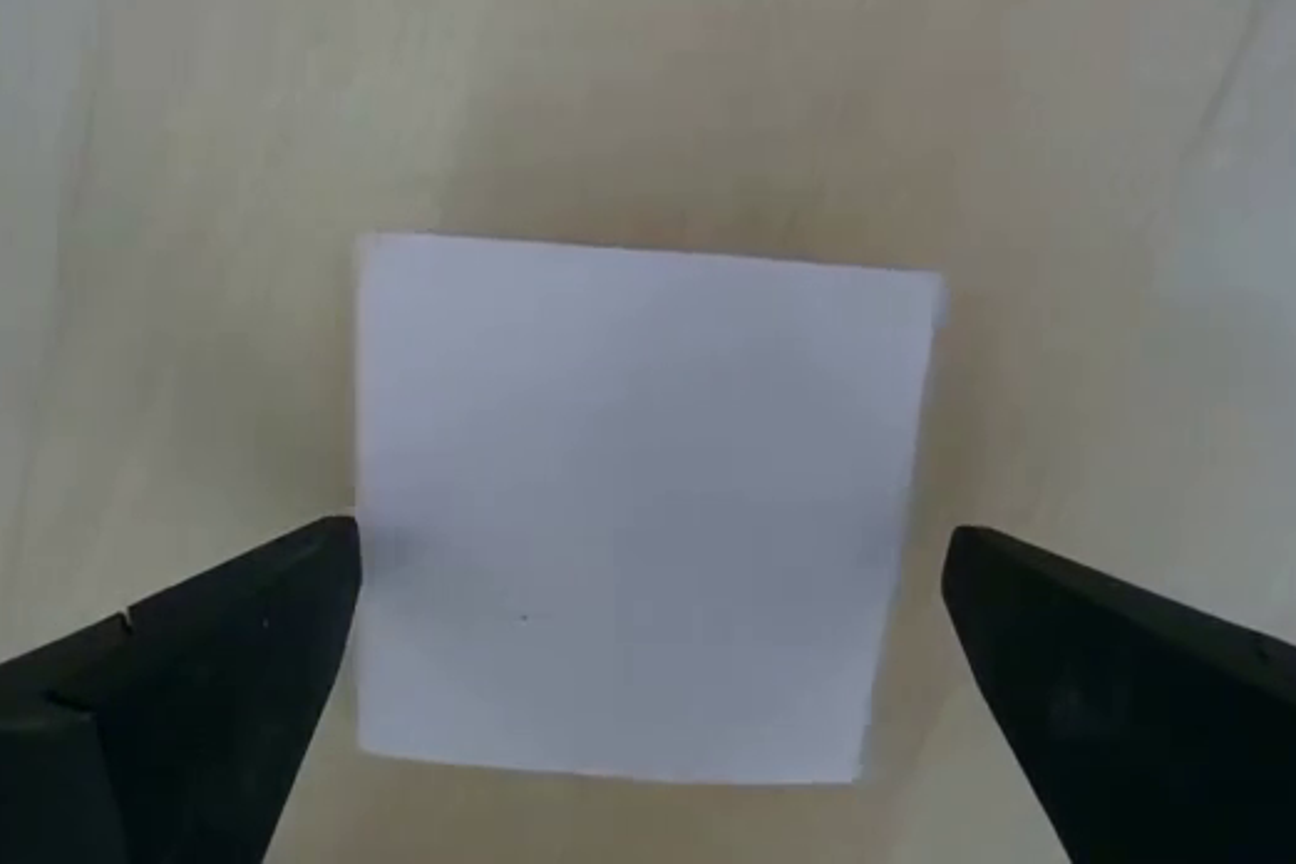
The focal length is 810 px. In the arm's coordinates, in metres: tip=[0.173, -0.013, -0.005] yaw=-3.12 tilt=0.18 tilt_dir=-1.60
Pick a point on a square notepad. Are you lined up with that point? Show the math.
Square notepad: at (641, 408)
Going straight down, the gripper lands at: (647, 537)
Error right in the image ≈ -0.001 m
Error up in the image ≈ 0.020 m
Image right, in the arm's axes = (cos(yaw), sin(yaw)) = (cos(-3.12), sin(-3.12)) = (-1.000, -0.022)
Image up, in the arm's axes = (-sin(yaw), cos(yaw)) = (0.022, -1.000)
Move = error right · image right + error up · image up = -0.001 · (-1.000, -0.022) + 0.020 · (0.022, -1.000) = (0.001, -0.020) m
Target = tip + move = (0.173, -0.013) + (0.001, -0.020) = (0.174, -0.033) m
Distance to move = √(0.001² + (-0.020)²) = 0.02002 m
Lined up (within 0.02 m)? 0.02002 ≥ 0.02, so no
